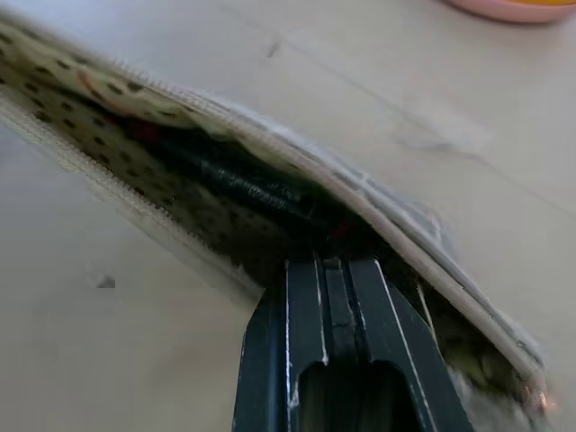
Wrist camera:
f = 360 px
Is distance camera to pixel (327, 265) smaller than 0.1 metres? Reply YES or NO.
YES

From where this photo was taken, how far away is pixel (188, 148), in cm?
Pixel (188, 148) sits about 11.0 centimetres away.

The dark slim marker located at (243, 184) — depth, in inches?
I'd estimate 4.2 inches.

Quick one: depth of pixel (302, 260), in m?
The camera is 0.077 metres from pixel (302, 260).

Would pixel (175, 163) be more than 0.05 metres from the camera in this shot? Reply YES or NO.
YES

